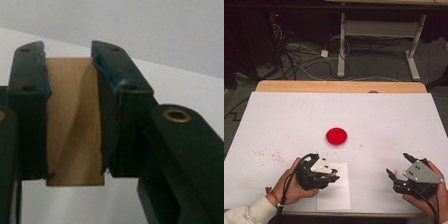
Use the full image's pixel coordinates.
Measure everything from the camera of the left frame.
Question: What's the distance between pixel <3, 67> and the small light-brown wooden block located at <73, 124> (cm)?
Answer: About 7.6 cm

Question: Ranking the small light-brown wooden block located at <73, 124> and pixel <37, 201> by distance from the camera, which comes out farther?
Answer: Pixel <37, 201>

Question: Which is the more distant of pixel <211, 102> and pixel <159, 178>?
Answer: Pixel <211, 102>

